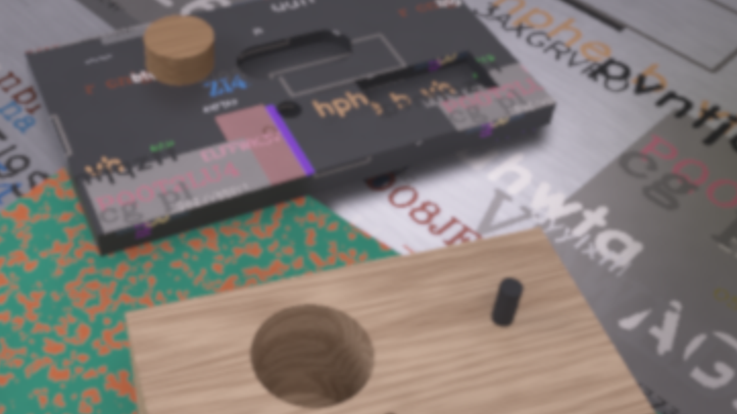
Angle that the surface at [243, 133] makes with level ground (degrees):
0
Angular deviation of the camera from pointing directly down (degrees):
43
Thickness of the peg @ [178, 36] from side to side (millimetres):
29
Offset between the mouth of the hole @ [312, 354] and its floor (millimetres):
47
